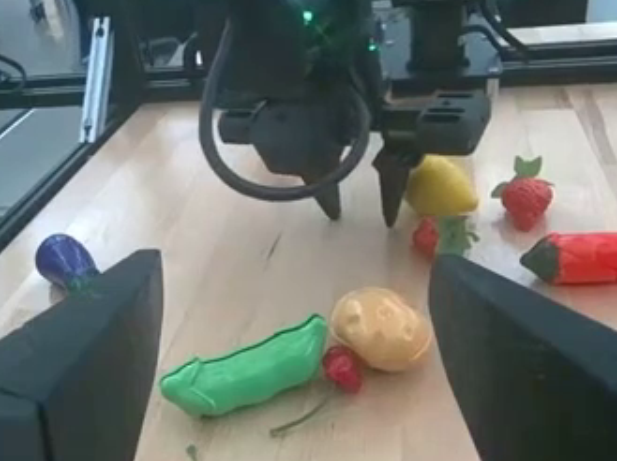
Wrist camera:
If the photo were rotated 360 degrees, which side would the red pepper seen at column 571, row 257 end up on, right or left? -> Right.
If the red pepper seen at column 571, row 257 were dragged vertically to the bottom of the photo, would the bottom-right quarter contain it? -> Yes.
